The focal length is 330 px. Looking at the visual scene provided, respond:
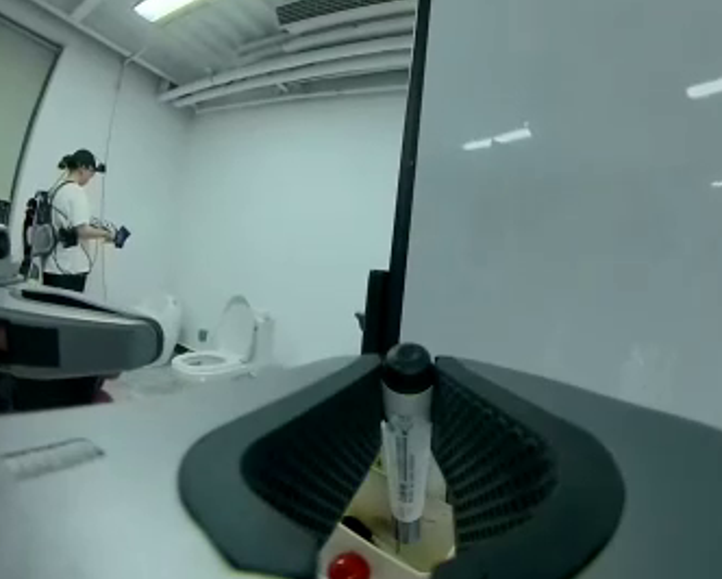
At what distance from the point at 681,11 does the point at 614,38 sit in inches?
2.66

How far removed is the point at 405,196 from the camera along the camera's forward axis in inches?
12.92

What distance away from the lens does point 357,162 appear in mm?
2420

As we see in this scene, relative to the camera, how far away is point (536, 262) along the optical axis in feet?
0.80

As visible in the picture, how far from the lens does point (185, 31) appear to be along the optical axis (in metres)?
2.18

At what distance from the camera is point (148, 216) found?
324.7 centimetres

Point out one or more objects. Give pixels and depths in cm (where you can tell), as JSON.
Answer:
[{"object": "person", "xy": [77, 214]}, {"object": "white marker", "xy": [407, 458], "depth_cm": 13.0}, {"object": "small cardboard box", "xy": [388, 571]}, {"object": "red knob", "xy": [344, 571]}]

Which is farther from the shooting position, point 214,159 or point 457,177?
point 214,159

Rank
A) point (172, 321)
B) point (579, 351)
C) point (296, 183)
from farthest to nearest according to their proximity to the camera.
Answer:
point (172, 321) > point (296, 183) > point (579, 351)

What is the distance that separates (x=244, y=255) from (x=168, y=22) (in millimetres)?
2188

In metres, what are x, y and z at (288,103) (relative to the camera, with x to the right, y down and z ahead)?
(-0.730, -1.684, 2.714)

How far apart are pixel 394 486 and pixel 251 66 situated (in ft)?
9.73

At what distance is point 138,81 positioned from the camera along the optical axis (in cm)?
273.4

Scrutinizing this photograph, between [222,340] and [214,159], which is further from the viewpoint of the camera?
[214,159]

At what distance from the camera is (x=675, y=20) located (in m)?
0.13

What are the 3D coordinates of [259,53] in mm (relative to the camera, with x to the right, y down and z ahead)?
(-940, -1940, 2296)

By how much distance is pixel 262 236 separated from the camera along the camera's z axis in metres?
2.88

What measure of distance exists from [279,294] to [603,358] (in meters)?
2.74
